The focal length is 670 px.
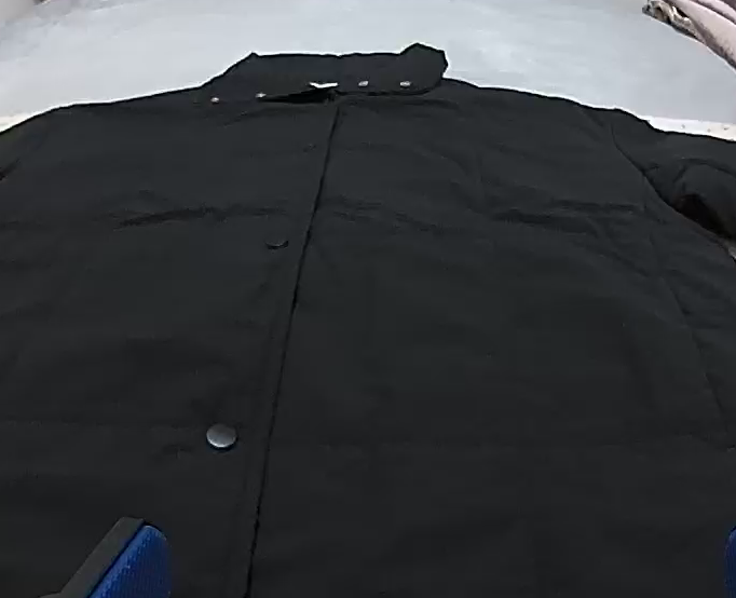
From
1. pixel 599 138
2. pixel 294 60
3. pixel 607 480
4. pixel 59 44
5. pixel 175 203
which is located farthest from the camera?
pixel 59 44

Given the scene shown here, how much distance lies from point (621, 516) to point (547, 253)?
0.177 m

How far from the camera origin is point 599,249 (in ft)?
1.219

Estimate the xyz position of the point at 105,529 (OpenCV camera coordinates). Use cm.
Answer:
(-10.3, 8.6, 23.2)

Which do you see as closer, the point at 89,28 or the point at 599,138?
the point at 599,138

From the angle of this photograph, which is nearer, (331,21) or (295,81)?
(295,81)

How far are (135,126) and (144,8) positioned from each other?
866 millimetres

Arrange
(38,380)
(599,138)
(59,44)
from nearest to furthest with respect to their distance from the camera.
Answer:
(38,380) → (599,138) → (59,44)

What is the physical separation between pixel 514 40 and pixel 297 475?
87.4 cm

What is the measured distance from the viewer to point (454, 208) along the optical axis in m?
0.409

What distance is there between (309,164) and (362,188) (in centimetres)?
5.6

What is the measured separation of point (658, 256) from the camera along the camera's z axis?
37.2 cm

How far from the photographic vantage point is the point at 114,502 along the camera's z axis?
0.795ft

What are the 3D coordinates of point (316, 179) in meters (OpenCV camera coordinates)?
(-0.035, -0.080, 0.448)

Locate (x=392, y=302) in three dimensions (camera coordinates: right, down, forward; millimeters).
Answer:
(12, 2, 335)

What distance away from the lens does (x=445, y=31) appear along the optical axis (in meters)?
0.977

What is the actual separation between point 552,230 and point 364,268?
118mm

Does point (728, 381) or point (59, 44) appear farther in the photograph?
point (59, 44)

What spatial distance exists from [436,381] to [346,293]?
0.253ft

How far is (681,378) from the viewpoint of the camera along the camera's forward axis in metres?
0.291

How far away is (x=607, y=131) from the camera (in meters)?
0.541

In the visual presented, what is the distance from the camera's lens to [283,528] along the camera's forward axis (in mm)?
231

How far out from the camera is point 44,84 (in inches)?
33.17
